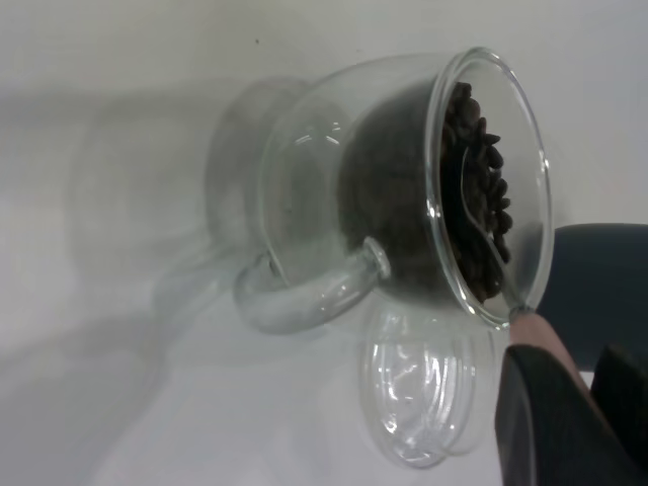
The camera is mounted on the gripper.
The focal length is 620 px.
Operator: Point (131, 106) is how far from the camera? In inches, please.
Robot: ~7.6 inches
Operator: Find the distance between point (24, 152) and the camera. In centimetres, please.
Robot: ~16.8 centimetres
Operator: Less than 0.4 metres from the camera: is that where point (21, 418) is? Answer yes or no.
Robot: yes
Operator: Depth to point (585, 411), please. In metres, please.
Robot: ~0.103 metres
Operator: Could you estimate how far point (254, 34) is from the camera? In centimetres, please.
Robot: ~23.6 centimetres
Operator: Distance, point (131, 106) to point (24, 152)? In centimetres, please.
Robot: ~3.7 centimetres
